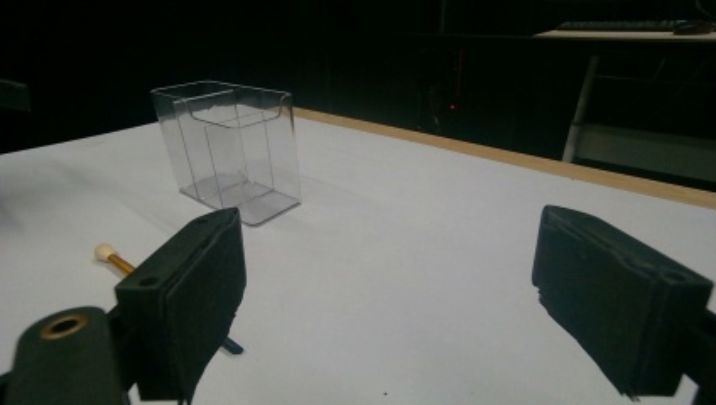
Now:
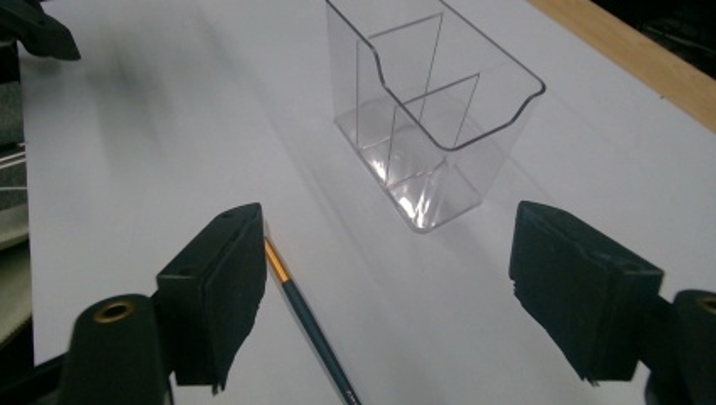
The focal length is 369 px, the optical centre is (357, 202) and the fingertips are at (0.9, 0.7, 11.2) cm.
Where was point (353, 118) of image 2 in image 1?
[193, 187]
